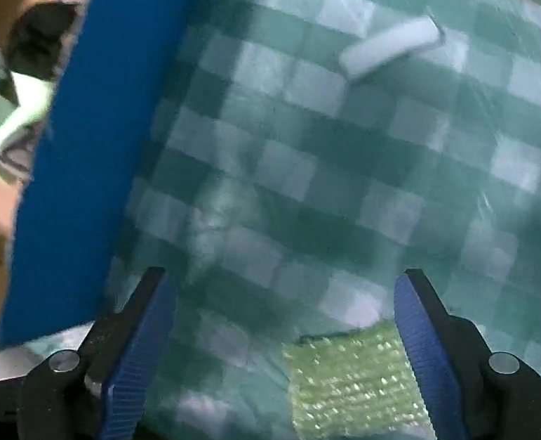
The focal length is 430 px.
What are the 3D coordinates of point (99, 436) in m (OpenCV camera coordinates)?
(-0.031, 0.040, 0.068)

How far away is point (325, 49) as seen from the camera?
0.882 feet

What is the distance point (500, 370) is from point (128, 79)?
0.796ft

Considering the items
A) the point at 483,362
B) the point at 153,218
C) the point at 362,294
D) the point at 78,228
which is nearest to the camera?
the point at 483,362

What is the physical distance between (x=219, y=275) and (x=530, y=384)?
0.741 ft

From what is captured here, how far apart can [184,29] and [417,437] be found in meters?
0.324

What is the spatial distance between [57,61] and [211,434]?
10.31 inches

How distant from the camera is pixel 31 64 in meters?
0.219

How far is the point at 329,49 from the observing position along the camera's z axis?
0.268 metres

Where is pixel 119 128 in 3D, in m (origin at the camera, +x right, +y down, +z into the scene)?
(-0.093, -0.054, 0.252)

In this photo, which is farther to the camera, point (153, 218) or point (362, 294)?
point (153, 218)

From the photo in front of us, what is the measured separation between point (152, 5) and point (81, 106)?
0.271 ft

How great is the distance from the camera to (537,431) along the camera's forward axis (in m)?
0.058

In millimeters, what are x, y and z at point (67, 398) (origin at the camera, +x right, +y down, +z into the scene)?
(-39, 35, 72)

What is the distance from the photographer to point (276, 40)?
27.5 centimetres

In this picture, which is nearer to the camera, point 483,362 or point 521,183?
point 483,362

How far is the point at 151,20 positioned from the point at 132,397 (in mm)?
229

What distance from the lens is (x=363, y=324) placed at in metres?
0.260

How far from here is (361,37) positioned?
0.264 meters

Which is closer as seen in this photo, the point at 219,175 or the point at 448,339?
the point at 448,339

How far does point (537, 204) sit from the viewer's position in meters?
0.239

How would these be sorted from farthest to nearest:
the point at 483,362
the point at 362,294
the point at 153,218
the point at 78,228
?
the point at 153,218 → the point at 362,294 → the point at 78,228 → the point at 483,362

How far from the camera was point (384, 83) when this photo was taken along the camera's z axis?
0.261 m
